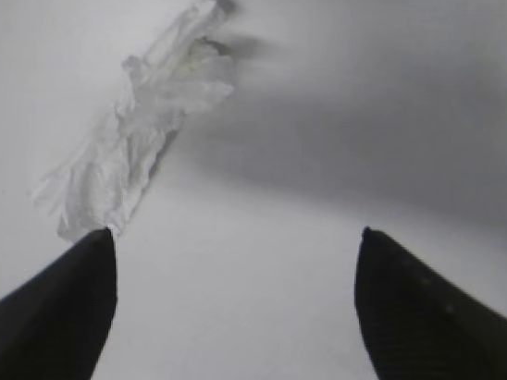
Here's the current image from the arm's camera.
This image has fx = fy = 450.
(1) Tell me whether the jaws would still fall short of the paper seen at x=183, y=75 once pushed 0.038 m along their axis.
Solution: yes
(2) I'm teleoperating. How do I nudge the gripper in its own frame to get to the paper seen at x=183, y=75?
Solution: Shift 1.6 cm to the left, 3.9 cm up and 5.1 cm forward.
